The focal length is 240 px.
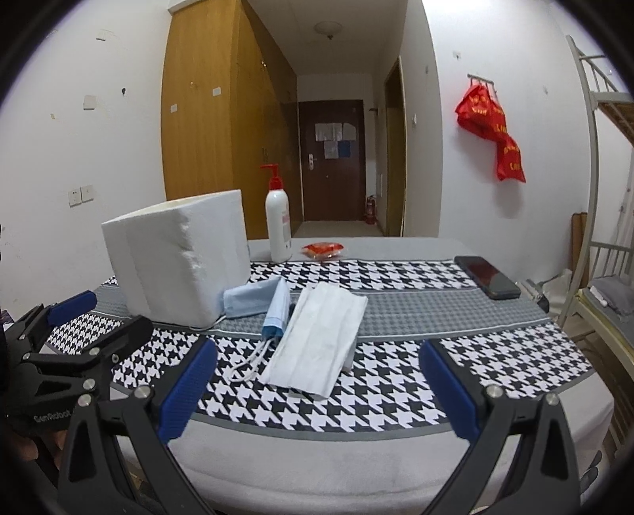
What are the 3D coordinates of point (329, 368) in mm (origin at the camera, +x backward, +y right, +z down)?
(-211, 11, 91)

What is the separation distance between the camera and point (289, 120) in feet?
9.18

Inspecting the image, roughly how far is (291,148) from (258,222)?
1685 millimetres

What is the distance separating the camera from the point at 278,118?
2284 millimetres

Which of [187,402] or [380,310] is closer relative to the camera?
[187,402]

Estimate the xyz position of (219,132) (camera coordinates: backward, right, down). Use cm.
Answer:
(-128.1, -62.3, -87.6)

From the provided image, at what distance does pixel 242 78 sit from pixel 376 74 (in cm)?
240.0

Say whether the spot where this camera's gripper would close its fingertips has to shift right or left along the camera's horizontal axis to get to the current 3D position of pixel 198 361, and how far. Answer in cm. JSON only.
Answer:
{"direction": "left", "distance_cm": 5.0}

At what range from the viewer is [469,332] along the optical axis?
257mm

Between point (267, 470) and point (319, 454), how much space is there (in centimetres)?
4.2

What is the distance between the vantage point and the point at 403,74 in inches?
58.49

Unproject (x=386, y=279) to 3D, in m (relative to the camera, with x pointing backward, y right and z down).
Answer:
(-0.407, 0.119, 0.016)

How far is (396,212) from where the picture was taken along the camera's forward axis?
2741 mm

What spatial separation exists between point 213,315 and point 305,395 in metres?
0.17

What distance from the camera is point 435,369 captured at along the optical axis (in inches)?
3.46

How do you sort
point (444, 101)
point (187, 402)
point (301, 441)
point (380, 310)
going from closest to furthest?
point (187, 402)
point (301, 441)
point (380, 310)
point (444, 101)

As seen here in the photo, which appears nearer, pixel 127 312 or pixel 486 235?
pixel 127 312

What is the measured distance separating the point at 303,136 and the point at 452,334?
393.1 cm

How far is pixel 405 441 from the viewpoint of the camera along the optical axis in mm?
147

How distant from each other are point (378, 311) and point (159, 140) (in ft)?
6.04

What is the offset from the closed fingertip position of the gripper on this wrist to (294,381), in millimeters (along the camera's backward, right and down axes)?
(-74, -22, 65)

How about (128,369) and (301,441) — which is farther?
(128,369)

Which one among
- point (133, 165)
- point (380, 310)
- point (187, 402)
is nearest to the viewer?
point (187, 402)

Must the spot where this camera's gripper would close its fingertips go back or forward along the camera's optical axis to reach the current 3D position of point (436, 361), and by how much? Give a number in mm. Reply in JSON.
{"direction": "back", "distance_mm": 41}

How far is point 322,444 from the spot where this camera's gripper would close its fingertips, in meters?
0.10

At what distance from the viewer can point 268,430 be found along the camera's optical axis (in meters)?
0.17

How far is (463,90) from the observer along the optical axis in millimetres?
927
